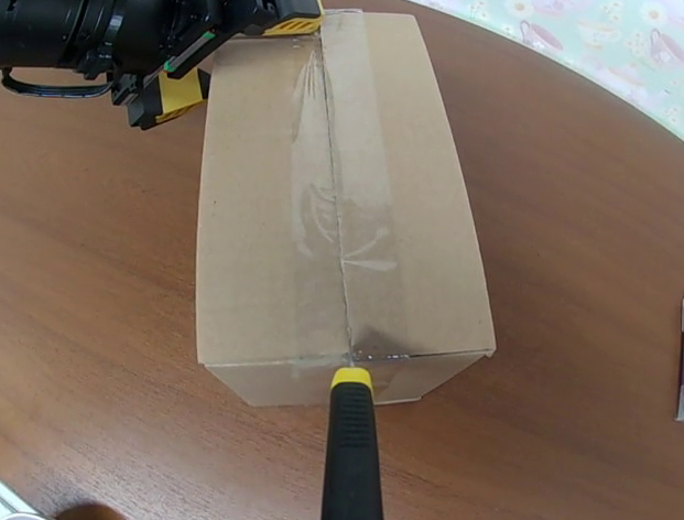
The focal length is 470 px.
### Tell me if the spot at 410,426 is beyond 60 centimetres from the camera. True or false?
false

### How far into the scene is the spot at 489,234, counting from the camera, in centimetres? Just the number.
40.6

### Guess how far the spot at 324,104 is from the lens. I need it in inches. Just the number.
8.8

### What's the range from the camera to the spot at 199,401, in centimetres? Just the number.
33.0

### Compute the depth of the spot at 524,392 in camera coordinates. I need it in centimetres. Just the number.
34.9

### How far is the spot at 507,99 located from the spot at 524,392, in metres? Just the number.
0.325

